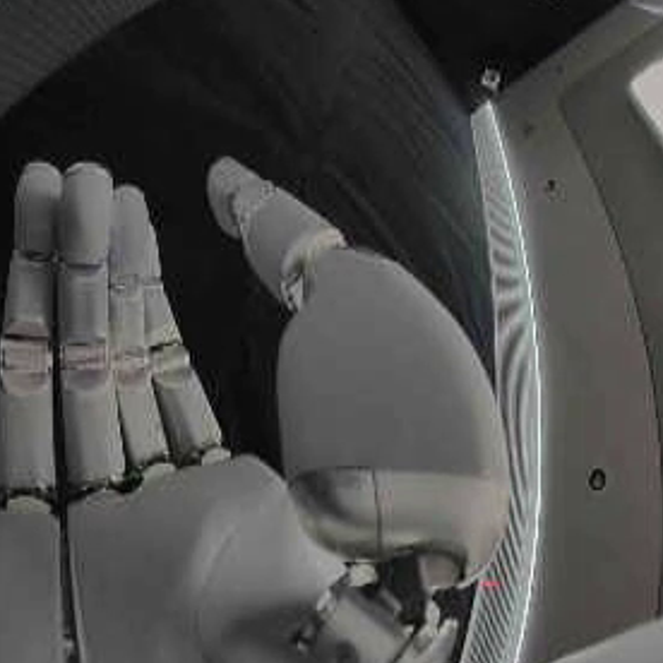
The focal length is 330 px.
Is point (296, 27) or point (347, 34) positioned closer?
point (296, 27)

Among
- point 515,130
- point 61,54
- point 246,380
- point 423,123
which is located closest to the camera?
point 61,54

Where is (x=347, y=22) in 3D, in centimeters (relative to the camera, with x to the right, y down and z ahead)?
(15.1, -114.1, 127.9)

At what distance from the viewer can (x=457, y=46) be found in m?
2.287

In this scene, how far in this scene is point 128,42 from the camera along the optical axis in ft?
1.723

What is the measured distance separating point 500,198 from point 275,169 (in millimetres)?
2049

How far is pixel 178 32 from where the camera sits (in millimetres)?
630

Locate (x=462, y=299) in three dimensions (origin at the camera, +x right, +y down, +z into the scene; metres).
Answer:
(0.658, -0.112, 1.610)

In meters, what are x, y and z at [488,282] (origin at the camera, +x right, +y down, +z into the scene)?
(1.004, -0.215, 1.997)

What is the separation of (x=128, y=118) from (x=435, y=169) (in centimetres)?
153.5

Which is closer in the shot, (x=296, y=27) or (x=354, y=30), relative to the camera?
(x=296, y=27)

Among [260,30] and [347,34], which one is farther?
[347,34]

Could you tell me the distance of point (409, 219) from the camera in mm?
1310

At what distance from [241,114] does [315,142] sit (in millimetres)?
272

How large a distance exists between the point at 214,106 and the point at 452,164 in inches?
64.17

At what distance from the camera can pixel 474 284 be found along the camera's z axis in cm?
177.6

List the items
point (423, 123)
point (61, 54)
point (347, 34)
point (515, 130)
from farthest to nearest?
point (515, 130) → point (423, 123) → point (347, 34) → point (61, 54)

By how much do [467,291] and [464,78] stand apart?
184.6cm

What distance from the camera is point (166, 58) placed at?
59.9cm

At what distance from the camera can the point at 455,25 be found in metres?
2.137

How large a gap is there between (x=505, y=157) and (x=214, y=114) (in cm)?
245.7

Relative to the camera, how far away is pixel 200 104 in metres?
0.660

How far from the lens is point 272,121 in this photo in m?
0.828
